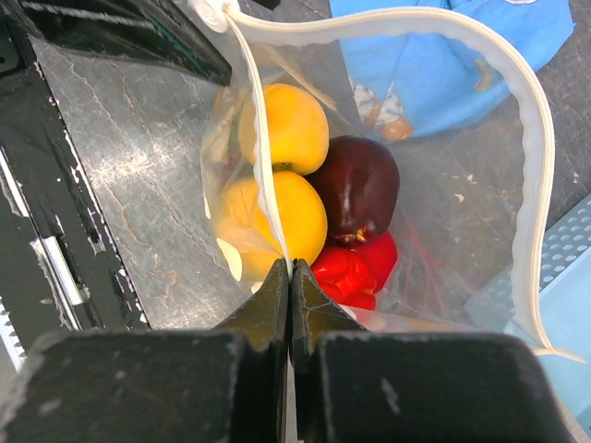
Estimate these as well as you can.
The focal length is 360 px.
The spot at pixel (316,149) has a depth from the camera of two hundred thirty-two millimetres.
The distance of the spot at pixel (29,250) from the spot at pixel (94,184) is about eighty-seven millimetres.
The range from the camera to the spot at pixel (29,250) is three hundred thirty-eight millimetres.
